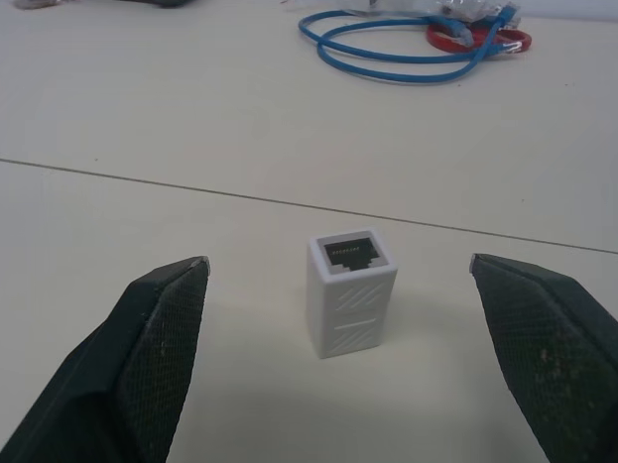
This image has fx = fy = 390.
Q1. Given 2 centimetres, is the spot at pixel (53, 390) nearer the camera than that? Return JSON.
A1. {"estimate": false}

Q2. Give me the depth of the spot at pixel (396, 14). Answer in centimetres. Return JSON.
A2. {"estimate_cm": 38.9}

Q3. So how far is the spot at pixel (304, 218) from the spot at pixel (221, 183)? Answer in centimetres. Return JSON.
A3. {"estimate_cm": 5.0}

